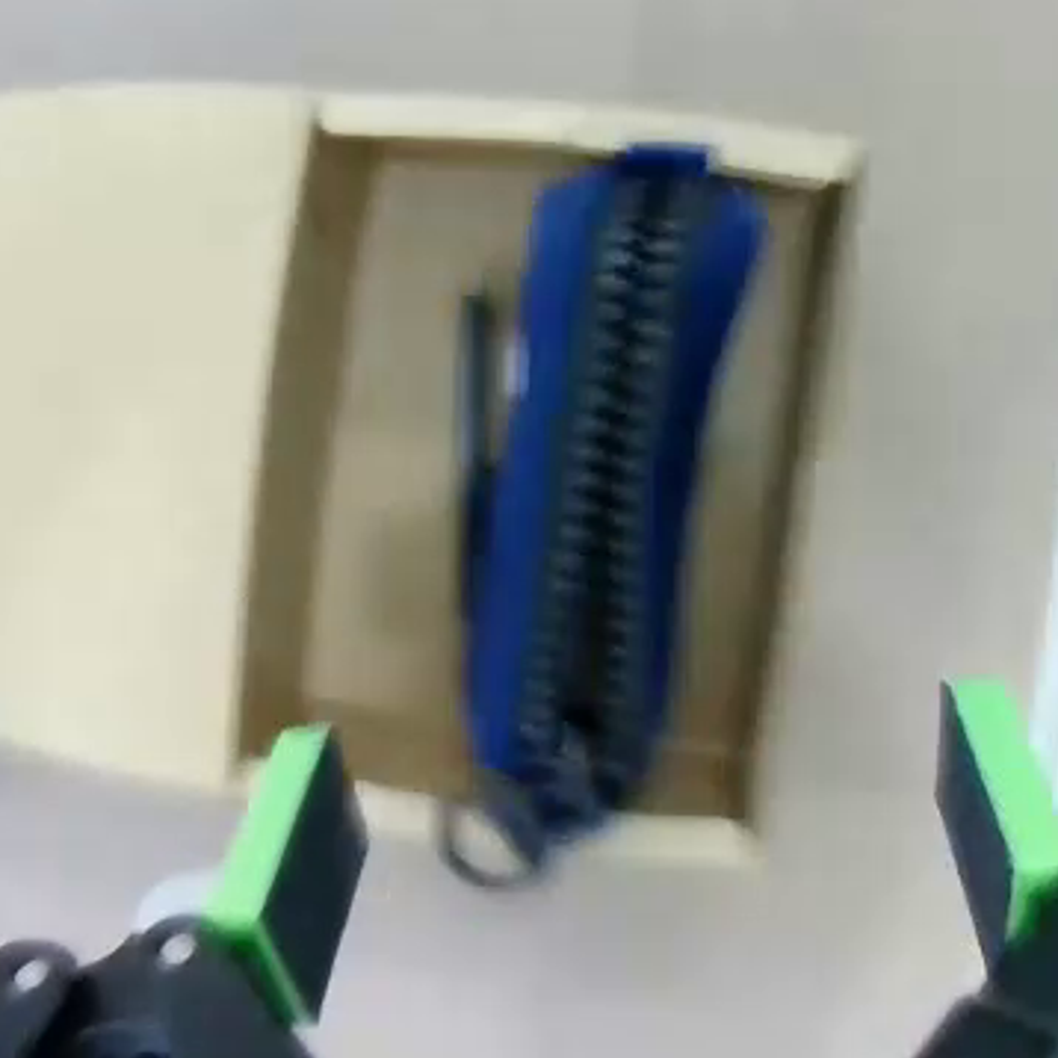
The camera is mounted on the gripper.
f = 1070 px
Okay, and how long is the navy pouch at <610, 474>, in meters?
0.219

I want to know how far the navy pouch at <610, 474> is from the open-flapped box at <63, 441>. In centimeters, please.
19.3

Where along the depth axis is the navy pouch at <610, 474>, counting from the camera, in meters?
0.311

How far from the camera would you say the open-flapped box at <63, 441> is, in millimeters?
337

